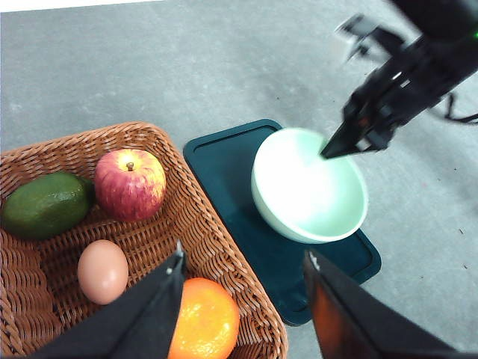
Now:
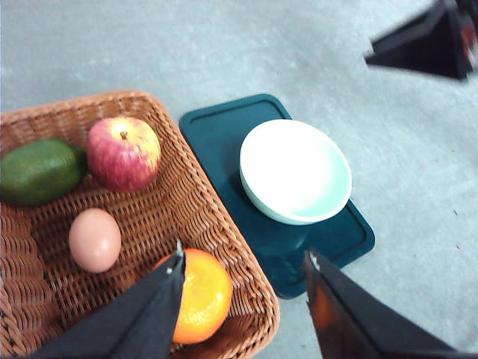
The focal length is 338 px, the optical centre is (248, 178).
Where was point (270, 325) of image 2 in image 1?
[279, 354]
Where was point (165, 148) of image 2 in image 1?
[170, 177]
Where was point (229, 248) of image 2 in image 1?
[235, 276]
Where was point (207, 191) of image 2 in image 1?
[212, 218]
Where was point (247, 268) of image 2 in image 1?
[254, 296]
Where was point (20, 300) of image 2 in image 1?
[30, 334]
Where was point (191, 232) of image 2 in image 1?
[197, 260]
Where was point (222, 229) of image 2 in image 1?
[228, 256]
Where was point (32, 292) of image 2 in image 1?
[42, 325]
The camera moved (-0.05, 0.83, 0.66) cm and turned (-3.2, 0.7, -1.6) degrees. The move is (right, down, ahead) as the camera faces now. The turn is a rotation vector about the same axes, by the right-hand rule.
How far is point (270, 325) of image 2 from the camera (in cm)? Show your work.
In image 1: (279, 354)
Lens distortion: small
Corrected for the turn = (279, 354) rotated by (3.2, -0.7, 1.6) degrees = (270, 331)
Parallax in y = 331 - 325 = 6 px, too small to triangulate
Depth: about 28.9 cm
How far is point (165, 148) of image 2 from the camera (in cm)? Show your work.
In image 1: (170, 177)
Lens distortion: small
Corrected for the turn = (170, 177) rotated by (3.2, -0.7, 1.6) degrees = (166, 156)
Parallax in y = 156 - 148 = 8 px, too small to triangulate
Depth: about 37.6 cm
